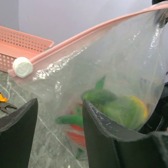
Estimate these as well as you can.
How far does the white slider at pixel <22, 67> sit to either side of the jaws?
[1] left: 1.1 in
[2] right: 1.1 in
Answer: 1
